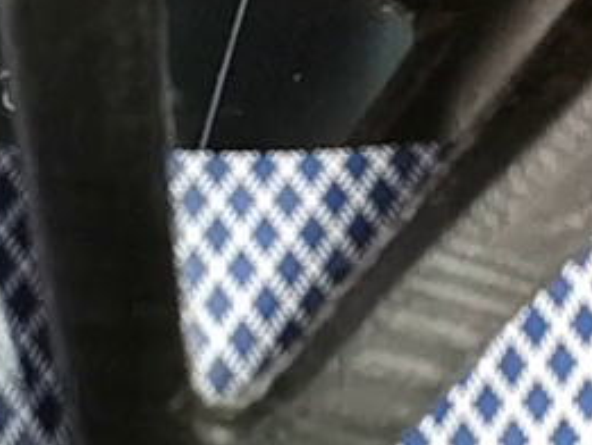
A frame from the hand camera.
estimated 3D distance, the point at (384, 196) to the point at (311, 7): 10.9 centimeters
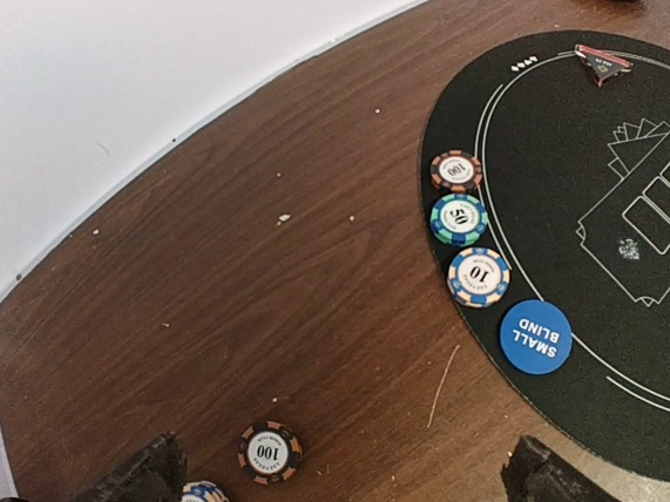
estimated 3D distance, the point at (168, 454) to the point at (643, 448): 25.9 centimeters
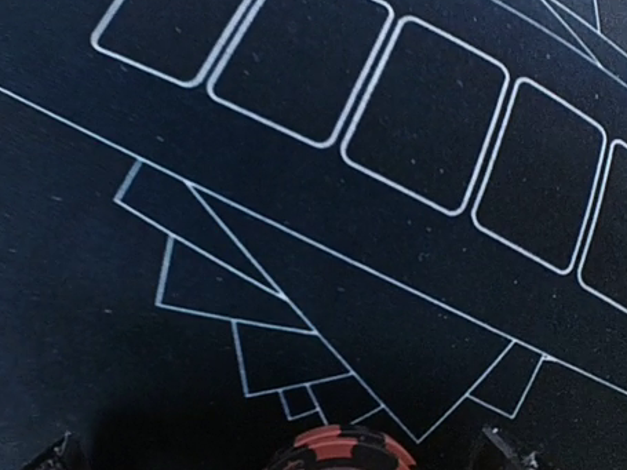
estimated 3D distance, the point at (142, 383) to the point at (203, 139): 5.8 centimeters
